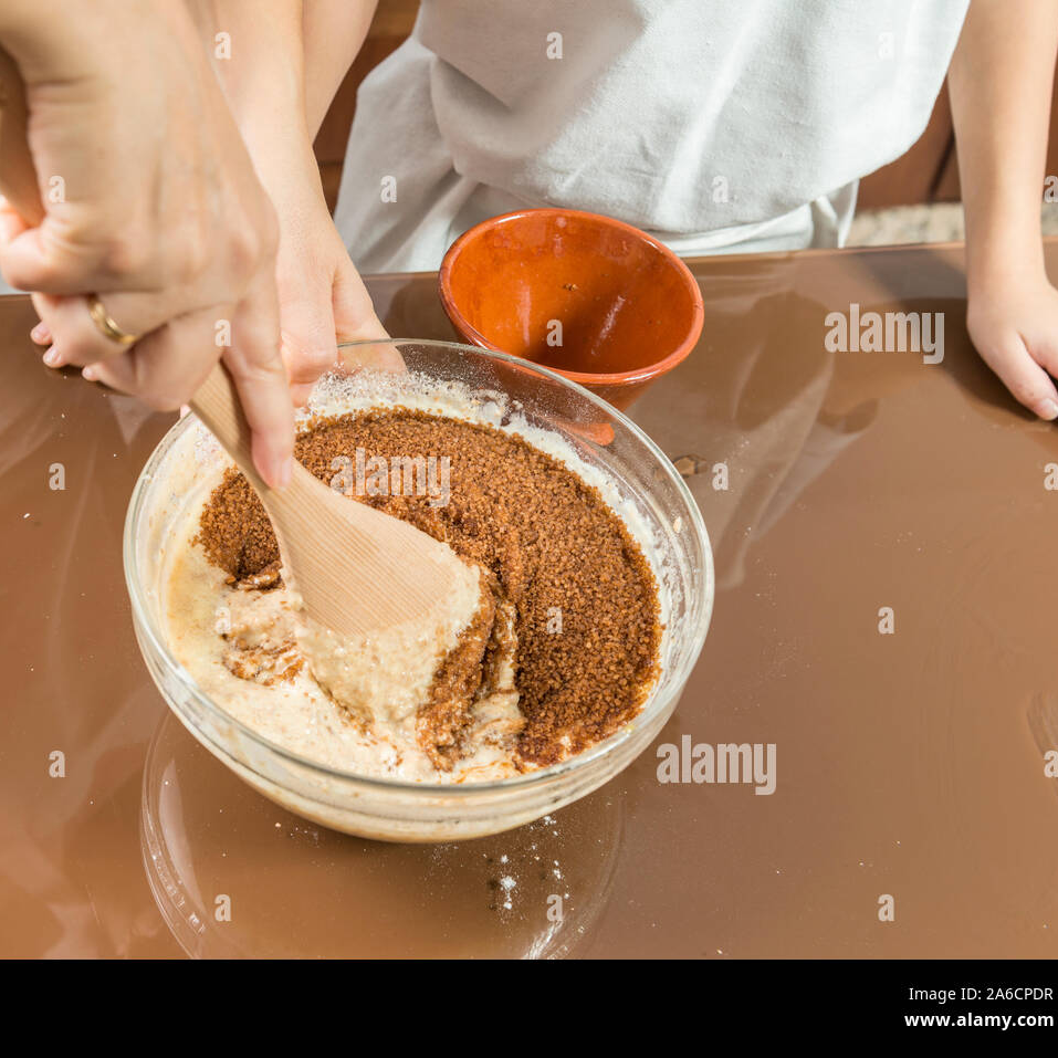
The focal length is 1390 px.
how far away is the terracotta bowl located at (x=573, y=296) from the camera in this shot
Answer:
about 64.7 centimetres
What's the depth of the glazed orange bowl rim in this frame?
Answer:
about 63.2 centimetres
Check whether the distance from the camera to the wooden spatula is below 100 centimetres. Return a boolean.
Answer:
true
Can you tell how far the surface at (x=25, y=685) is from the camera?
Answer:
about 55.9 centimetres
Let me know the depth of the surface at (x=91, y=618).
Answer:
about 57.9 centimetres
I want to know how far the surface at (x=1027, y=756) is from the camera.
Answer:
about 56.4 centimetres
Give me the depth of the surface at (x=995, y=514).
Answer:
about 63.3 centimetres
